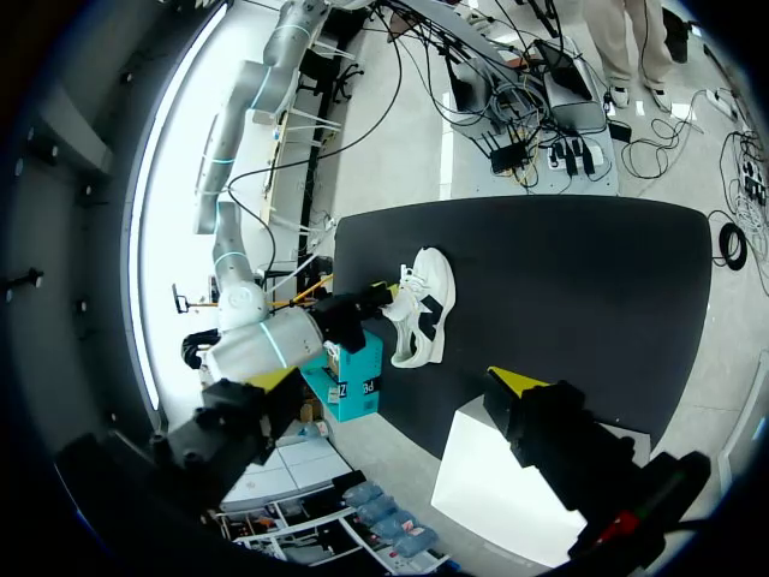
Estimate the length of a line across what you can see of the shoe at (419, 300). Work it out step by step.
True span ≈ 28.3 cm
Edges: (404, 367), (431, 248)
Span in the image = √((431 − 404)² + (367 − 248)²) = 122 px
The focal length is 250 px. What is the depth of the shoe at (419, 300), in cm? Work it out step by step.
Depth = focal length × true span ÷ span in the image = 250 × 28.3 ÷ 122 = 58.0 cm
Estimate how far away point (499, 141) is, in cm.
107.7
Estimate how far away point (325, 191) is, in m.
3.096
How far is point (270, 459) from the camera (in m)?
2.425
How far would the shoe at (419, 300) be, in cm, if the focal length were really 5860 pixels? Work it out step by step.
Depth = focal length × true span ÷ span in the image = 5860 × 28.3 ÷ 122 = 1359.3 cm
